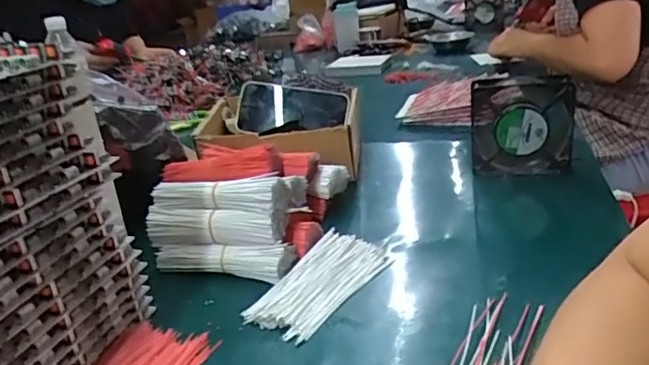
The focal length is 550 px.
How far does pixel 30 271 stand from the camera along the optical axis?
385mm

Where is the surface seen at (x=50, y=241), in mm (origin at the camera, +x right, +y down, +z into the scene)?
(-198, 43, 397)

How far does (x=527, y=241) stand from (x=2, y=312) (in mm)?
586

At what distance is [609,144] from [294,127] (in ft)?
2.280

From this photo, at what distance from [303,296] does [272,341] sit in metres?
0.057

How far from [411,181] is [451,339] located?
0.352 metres

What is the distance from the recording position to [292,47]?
1873 millimetres

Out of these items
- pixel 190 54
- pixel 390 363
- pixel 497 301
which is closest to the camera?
pixel 390 363

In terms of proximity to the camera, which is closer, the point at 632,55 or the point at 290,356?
the point at 290,356

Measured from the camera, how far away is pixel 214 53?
1387mm

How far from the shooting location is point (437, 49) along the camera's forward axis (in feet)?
5.252

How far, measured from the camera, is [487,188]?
2.340 ft

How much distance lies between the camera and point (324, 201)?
0.668 meters

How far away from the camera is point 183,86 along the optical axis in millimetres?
1159

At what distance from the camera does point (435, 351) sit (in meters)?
0.432

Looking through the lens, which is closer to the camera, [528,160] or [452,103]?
[528,160]

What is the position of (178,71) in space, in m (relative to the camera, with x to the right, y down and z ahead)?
(-0.313, -0.239, 1.176)

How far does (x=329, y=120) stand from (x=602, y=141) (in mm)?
632

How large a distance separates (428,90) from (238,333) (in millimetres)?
704

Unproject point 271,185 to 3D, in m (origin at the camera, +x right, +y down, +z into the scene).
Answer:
(-0.053, 0.003, 0.547)

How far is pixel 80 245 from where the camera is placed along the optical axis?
43.7cm

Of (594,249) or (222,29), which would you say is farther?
(222,29)

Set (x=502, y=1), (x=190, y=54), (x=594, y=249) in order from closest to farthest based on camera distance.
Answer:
(x=594, y=249)
(x=190, y=54)
(x=502, y=1)
